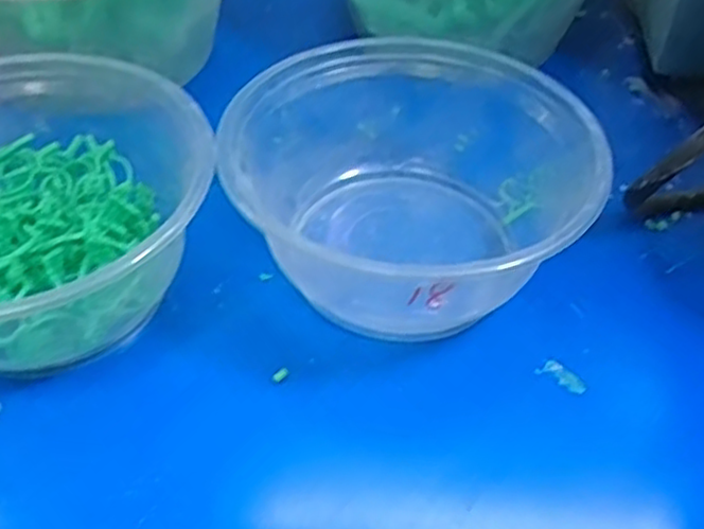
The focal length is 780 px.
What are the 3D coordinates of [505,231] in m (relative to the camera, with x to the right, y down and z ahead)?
(0.064, -0.014, 0.324)

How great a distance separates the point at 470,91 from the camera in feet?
1.062

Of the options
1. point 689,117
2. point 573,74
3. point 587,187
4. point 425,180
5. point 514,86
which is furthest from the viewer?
point 573,74

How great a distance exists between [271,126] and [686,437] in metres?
0.241

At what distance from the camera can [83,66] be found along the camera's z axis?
30.5cm

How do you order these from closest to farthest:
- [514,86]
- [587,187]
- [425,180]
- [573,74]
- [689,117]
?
[587,187]
[514,86]
[425,180]
[689,117]
[573,74]

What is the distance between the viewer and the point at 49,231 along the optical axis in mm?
286

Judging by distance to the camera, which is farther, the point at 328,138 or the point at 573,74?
the point at 573,74

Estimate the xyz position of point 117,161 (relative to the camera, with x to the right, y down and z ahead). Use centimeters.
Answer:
(-9.4, -4.1, 31.3)

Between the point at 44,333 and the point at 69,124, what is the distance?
0.328 ft

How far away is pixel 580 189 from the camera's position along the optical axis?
0.275m

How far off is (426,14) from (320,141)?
0.337 ft

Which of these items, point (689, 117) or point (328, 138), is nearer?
point (328, 138)

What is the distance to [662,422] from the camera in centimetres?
37.1

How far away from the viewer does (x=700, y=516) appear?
1.299 ft

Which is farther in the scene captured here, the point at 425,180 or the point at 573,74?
the point at 573,74

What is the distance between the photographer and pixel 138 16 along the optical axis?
34.6cm

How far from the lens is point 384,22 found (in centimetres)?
39.5

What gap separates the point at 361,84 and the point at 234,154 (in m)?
0.074

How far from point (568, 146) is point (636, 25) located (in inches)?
6.67

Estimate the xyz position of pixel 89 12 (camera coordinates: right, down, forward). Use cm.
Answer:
(-11.3, -10.9, 33.6)

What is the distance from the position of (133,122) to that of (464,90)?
136mm

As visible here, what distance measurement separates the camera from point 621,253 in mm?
328
